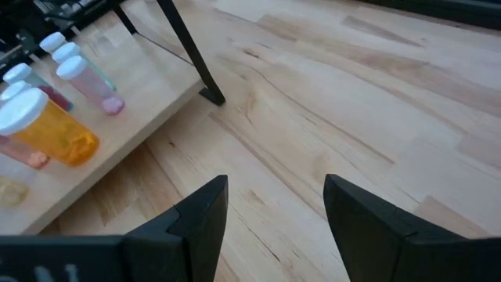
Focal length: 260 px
Q1. Is a left pan the correct fix for the white bottle cap at pixel (72, 67) being off-centre?
a) yes
b) no
A1. a

Q2. If the photo were mistakenly rotated 180 degrees and then flipped left-to-right, which side of centre would the pale round cap at pixel (68, 50) be on, left or right?
a) right
b) left
A2. b

